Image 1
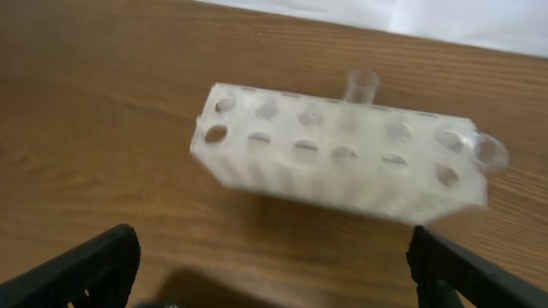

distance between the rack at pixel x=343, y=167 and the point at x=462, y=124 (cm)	8.1
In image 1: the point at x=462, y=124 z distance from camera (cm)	17.7
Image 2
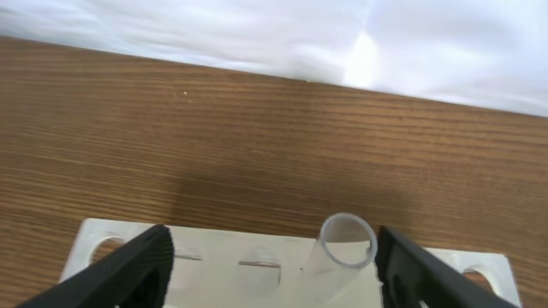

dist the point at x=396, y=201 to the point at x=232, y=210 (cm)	13.1
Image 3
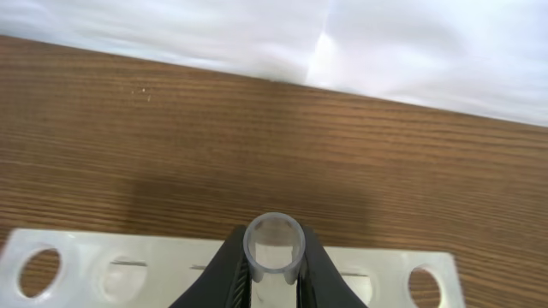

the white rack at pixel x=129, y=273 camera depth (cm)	18.6
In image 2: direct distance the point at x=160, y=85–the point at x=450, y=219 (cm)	28.2
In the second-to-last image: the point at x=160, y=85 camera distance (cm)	27.4
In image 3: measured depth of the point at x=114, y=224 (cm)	20.1
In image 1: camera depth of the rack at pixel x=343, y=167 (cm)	17.5
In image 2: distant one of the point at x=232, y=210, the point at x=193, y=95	point at x=193, y=95
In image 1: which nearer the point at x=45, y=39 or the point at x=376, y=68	point at x=376, y=68
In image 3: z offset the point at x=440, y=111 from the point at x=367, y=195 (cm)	5.1
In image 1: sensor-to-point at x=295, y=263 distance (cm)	24.1
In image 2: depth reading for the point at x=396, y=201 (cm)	22.3
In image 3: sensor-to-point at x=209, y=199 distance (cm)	21.5
